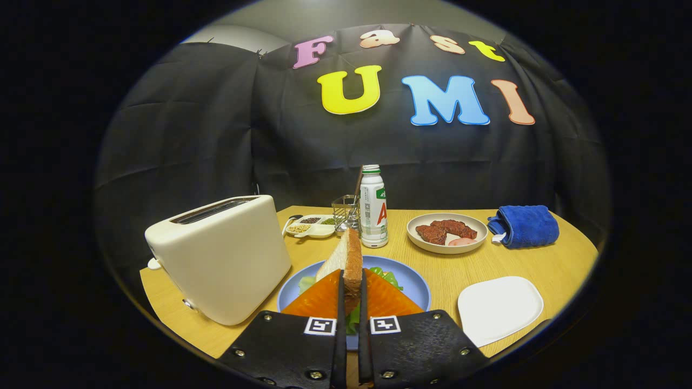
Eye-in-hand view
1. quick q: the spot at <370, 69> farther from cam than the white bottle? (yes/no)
Yes
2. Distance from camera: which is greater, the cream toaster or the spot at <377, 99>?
The spot at <377, 99>
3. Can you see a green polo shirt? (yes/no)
No
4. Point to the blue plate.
<411, 281>
